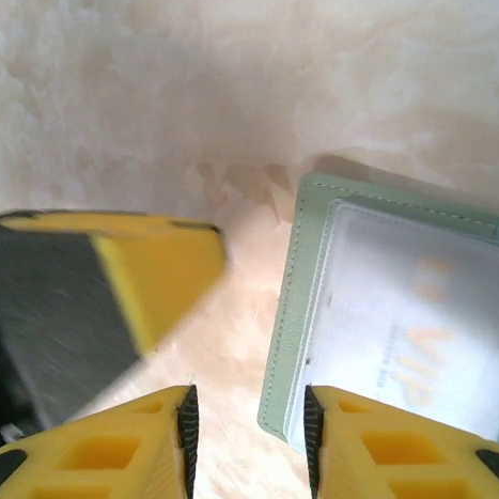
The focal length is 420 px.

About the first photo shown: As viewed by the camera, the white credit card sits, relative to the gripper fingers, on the right.
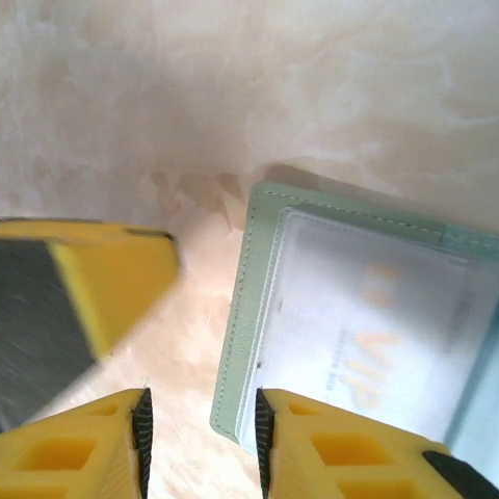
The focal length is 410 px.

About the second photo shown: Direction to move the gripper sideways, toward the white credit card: right.
